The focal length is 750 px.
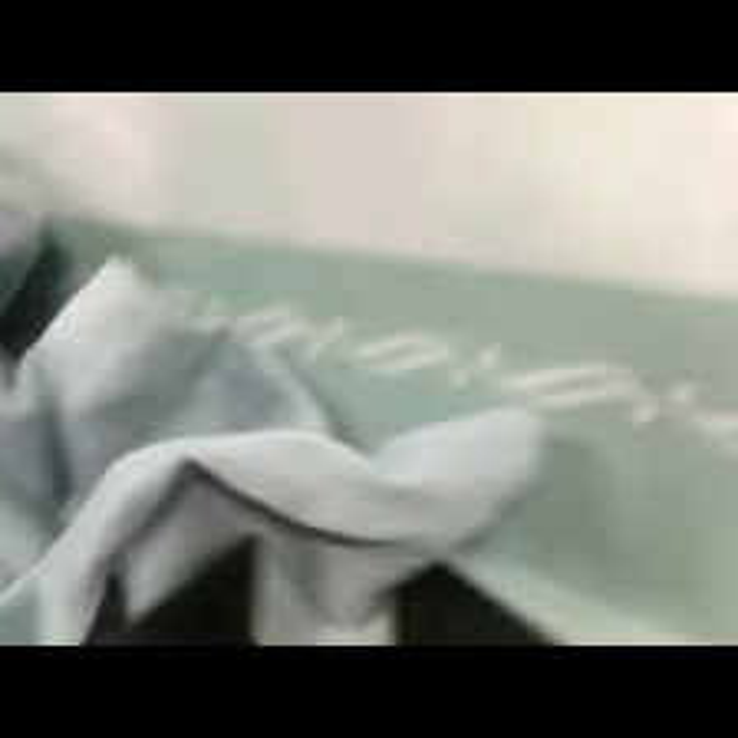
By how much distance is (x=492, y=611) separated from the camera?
145 mm

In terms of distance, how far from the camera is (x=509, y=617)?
0.143 m

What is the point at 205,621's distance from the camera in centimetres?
13.9
